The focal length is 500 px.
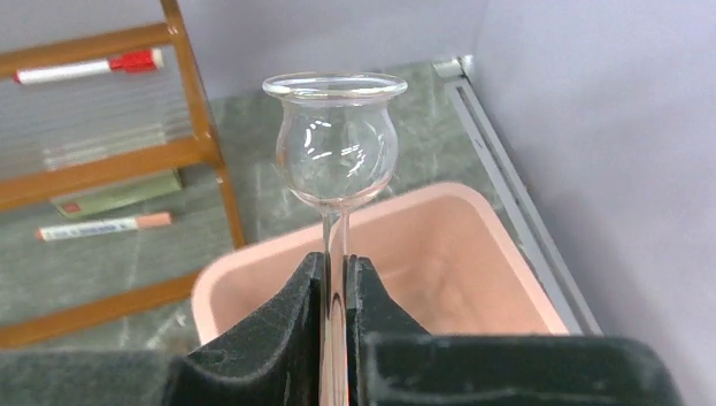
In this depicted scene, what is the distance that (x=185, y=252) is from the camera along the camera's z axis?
48.3 cm

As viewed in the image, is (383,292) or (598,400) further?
(383,292)

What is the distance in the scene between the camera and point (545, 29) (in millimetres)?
489

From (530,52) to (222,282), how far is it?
0.396 meters

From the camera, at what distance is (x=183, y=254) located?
1.581 feet

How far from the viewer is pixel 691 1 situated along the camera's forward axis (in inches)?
13.08

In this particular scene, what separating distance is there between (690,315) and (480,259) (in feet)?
0.599

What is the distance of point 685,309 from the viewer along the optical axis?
398 millimetres

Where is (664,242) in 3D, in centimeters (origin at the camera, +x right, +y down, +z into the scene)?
(25.1, 3.2, 40.3)

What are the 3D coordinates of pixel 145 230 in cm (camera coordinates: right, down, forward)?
(-21.0, 2.7, 49.3)

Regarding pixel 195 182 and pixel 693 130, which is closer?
pixel 693 130

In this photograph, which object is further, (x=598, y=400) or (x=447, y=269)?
(x=447, y=269)

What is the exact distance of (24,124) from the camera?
0.389 metres

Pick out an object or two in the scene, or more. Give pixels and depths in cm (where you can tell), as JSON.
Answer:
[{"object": "pink bin", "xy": [437, 267], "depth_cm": 43.8}, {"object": "clear glass funnel", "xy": [335, 145]}]

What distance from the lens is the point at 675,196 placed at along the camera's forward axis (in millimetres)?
383

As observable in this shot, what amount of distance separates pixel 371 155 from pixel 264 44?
0.453 meters

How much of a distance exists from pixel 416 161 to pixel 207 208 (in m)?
0.228

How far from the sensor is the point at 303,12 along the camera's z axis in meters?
0.521
